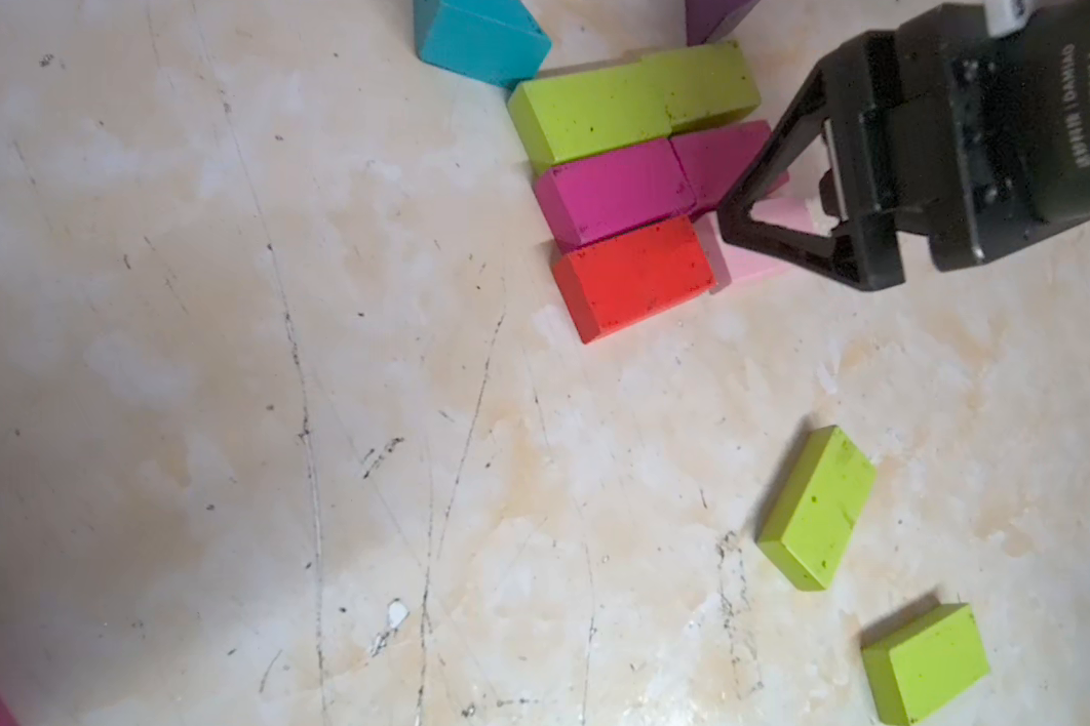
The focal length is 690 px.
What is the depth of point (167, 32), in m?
0.206
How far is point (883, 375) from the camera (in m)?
0.338
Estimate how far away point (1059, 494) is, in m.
0.393
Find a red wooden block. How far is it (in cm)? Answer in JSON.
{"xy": [629, 276], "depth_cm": 25.5}
